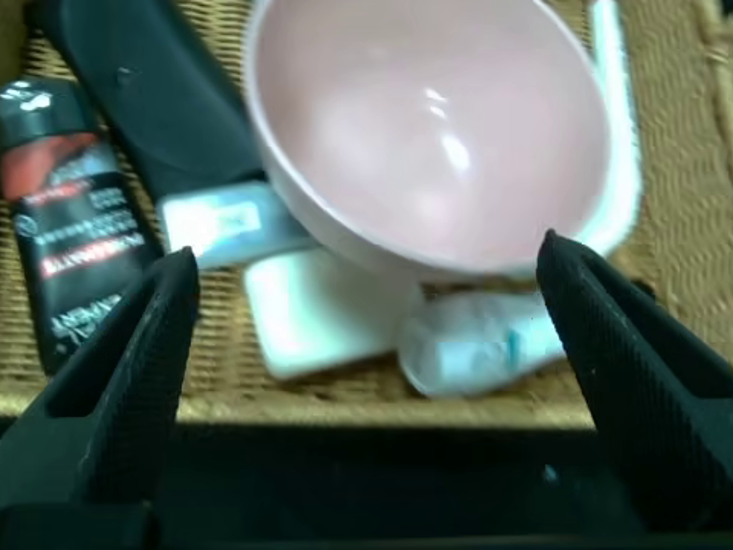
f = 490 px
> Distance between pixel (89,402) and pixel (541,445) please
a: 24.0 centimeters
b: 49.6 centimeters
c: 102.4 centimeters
a
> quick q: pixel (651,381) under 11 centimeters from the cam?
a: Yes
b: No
a
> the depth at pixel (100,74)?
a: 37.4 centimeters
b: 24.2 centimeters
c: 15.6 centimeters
b
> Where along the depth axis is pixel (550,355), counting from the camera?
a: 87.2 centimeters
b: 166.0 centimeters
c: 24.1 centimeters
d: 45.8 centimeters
c
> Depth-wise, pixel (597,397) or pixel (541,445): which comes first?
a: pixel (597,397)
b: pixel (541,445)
a
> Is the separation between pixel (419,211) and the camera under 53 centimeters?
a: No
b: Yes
b
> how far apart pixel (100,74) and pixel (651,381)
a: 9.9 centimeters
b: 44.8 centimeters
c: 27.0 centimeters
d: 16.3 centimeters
c
